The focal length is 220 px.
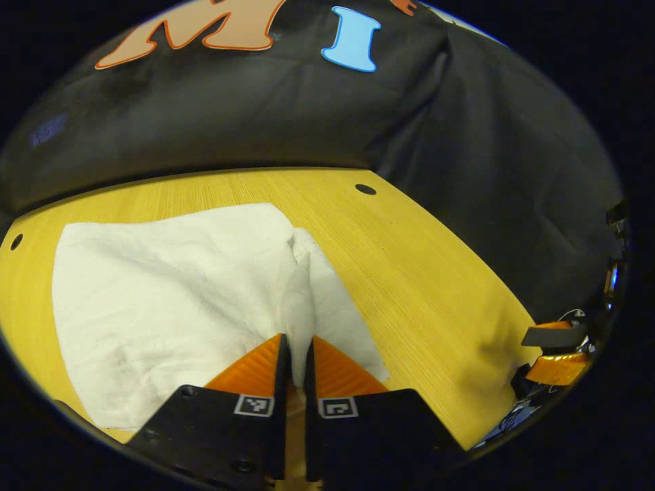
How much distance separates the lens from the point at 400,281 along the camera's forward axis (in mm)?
291

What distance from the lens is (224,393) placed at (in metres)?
0.065

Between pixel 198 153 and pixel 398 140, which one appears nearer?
pixel 198 153

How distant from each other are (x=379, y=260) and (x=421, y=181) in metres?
0.611

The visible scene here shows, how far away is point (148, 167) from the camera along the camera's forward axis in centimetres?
29.2

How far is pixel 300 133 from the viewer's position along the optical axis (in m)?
0.432

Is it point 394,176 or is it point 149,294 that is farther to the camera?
point 394,176

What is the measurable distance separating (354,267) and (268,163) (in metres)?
0.344

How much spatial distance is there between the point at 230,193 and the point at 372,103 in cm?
43.9

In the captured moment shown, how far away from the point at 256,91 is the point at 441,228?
0.514m

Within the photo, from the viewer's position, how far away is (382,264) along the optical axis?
30.8 centimetres

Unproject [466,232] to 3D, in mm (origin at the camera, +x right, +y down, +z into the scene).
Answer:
(536, -57, 716)

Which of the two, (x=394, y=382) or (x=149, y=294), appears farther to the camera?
(x=394, y=382)

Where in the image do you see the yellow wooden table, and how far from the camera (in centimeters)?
(426, 287), 29.7 centimeters

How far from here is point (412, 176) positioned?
740 millimetres

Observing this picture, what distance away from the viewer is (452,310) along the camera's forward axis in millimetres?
277

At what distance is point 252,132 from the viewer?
372 mm

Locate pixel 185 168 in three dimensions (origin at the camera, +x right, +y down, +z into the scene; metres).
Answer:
(-0.285, -0.185, 0.351)
